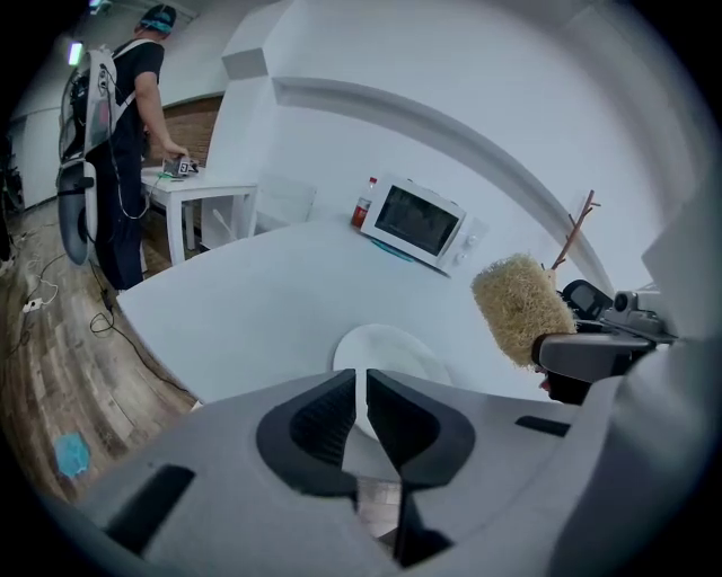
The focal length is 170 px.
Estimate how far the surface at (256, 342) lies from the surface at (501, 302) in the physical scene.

22.4cm.

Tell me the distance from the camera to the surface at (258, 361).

13.7cm.

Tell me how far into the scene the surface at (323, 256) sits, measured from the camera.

36.5cm.

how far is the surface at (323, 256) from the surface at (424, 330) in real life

25.6cm.

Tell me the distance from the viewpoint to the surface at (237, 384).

11.1cm.

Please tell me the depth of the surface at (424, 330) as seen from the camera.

27.9cm.

